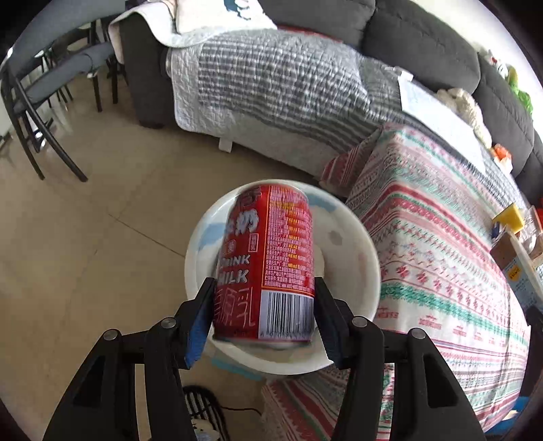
What distance separates the white trash bin seen at 356,258 from the camera (inches)? Number only.
=> 8.4
How far does point 258,377 lie from the point of view of this shot (inches)? Number only.
=> 10.9
Is the gap between the camera and the red milk can seen at 268,261 smaller than 1.4 in?
=> no
Is it more than 10 in from the camera to point 161,272?
=> yes
Depth reading at point 418,272 (inches)? Number only.
=> 7.2
